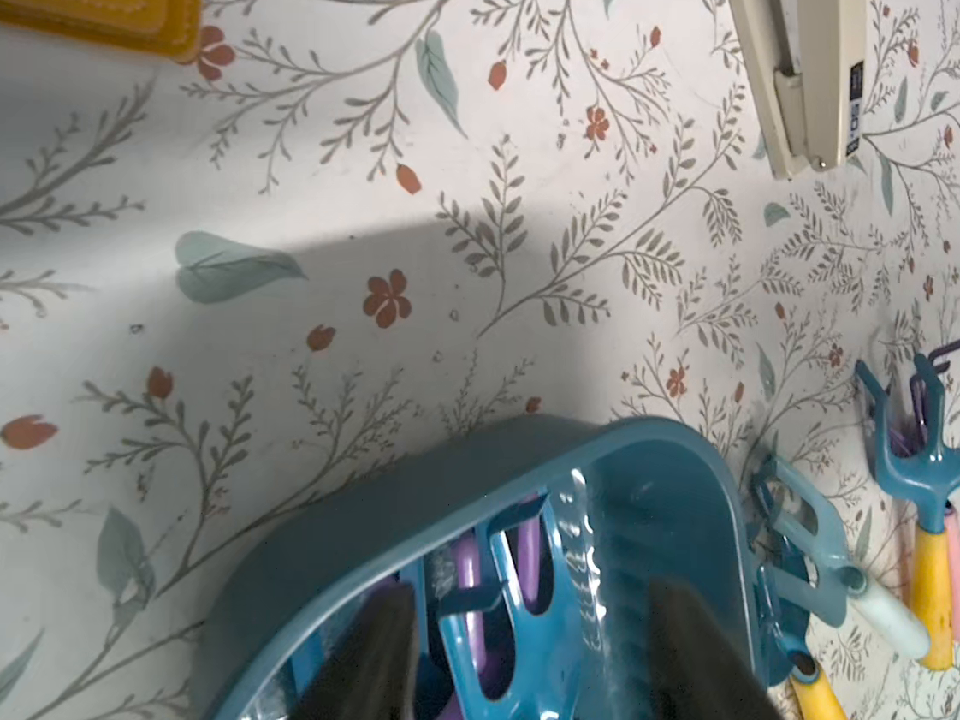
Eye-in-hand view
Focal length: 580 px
**Question:** In the camera image, if the gripper moves a little to the right, is it moving away from or toward the pink handle @ (951, 521)?
**Answer:** toward

**Question:** After a pan to centre the stapler @ (808, 90) that goes twice as far as needed, on which side of centre does the stapler @ (808, 90) end up, left or right?
**Answer:** left

**Question:** Would a gripper entering from the left border of the photo reach the stapler @ (808, 90) sooner than one entering from the right border?
**Answer:** no

**Question:** If detections are sorted by top-left-origin y in ascending order, which comes first, the pink handle @ (951, 521) or the stapler @ (808, 90)?
**Answer:** the stapler

